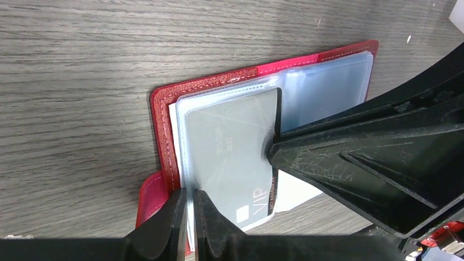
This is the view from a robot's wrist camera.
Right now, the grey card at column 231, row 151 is 32mm from the gripper tips.
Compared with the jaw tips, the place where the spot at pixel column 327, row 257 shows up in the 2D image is lower.
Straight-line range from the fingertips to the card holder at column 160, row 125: 40mm.
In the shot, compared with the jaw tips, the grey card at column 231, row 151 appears higher.
